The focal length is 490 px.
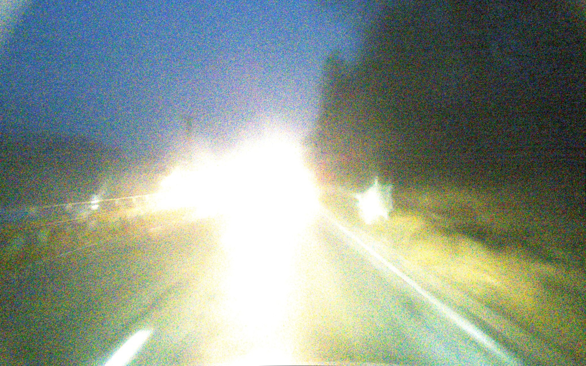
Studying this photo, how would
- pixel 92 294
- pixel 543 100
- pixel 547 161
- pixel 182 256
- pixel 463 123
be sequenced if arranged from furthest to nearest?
pixel 463 123, pixel 543 100, pixel 547 161, pixel 182 256, pixel 92 294

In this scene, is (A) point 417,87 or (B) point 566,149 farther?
(A) point 417,87

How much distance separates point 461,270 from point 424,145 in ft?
66.6

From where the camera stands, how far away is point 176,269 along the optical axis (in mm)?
8297

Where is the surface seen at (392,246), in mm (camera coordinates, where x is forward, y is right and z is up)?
(10399, 1994, -1336)

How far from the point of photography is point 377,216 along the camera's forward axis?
53.9 ft

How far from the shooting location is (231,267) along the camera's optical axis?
28.7 ft

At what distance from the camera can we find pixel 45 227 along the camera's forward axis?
12304 millimetres

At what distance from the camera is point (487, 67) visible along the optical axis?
30.0 m

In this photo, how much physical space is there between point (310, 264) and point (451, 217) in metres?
8.36

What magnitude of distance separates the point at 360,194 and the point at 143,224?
8125 mm

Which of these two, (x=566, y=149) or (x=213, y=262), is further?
(x=566, y=149)

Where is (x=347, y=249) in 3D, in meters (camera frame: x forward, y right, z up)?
(11.24, 1.12, -1.51)

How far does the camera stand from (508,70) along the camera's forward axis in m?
17.2

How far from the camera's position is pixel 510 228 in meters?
11.6

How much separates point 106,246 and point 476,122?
1487 cm

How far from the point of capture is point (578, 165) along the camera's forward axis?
12.3 metres

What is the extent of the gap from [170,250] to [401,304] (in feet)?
20.3

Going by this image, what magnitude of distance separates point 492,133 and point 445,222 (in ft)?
15.9

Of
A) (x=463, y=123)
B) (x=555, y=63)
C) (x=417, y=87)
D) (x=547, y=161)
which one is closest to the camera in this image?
(x=547, y=161)

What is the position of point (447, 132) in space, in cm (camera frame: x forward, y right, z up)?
(2589, 787, 238)

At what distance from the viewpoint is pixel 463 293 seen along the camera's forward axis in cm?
658

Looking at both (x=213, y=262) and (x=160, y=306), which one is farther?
(x=213, y=262)
